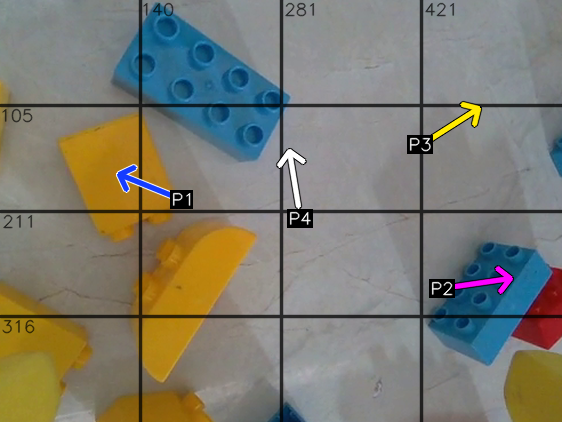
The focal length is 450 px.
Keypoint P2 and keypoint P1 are 19.7 centimeters apart.
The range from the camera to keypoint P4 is 20.9 centimeters.
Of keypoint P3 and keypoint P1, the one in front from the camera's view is keypoint P1.
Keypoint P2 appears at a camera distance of 23.3 centimeters.
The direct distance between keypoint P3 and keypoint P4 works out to 12.2 centimeters.
